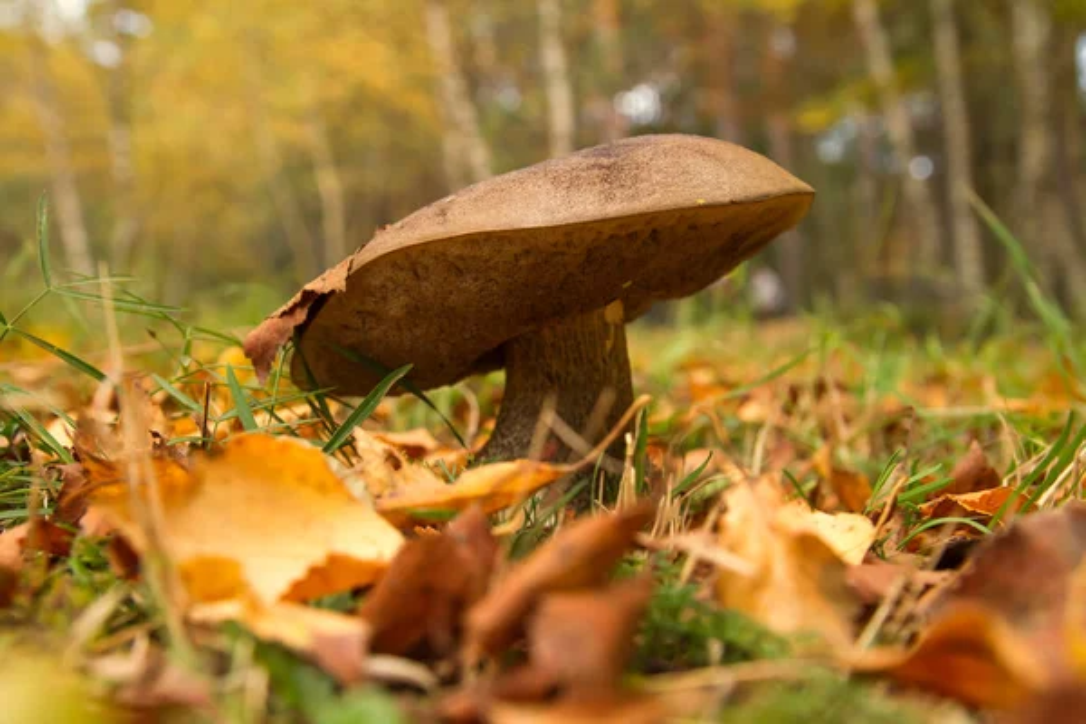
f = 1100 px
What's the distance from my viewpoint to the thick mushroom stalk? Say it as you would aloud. Ten inches.
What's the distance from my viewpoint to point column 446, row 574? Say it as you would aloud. Six inches.
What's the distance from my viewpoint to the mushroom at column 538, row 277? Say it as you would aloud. Nine inches.
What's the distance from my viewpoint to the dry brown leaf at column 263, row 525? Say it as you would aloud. Six inches.
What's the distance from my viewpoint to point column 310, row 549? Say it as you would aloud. Six inches.
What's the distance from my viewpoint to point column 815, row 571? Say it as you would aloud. Six inches.
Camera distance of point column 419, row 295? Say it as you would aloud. Nine inches.
